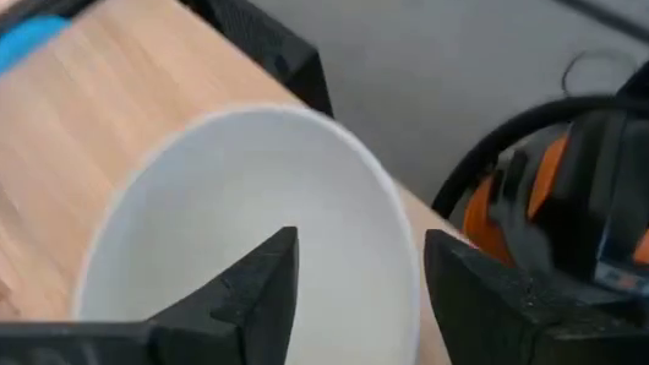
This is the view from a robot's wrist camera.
1. Measure how far the spot at [257, 326] and the spot at [71, 224] are from each other. (Unit: m) Answer in a sentence.
Taking depth into account, the spot at [257, 326] and the spot at [71, 224] are 0.268 m apart.
2. Work out how far the spot at [310, 79] is from the spot at [394, 168]. (Unit: m) Answer in a sentence.
The straight-line distance between the spot at [310, 79] and the spot at [394, 168] is 0.520 m.
3. Please determine how far apart the spot at [309, 60] and the spot at [390, 39] are. (Unit: m) Answer in a sentence.
The direct distance between the spot at [309, 60] and the spot at [390, 39] works out to 0.764 m.
4. What depth would a depth sensor at the camera report for the spot at [245, 126], in m? Answer in a sentence.
The spot at [245, 126] sits 0.197 m from the camera.
5. When you look at this picture and think about how far things are from the camera, which would you say is nearer, the spot at [71, 224] or the spot at [390, 39]? Answer in a sentence.
Measured from the camera, the closer of the spot at [71, 224] and the spot at [390, 39] is the spot at [71, 224].
6. Less than 0.3 m between the lens and the spot at [309, 60]? Answer yes or no.
No
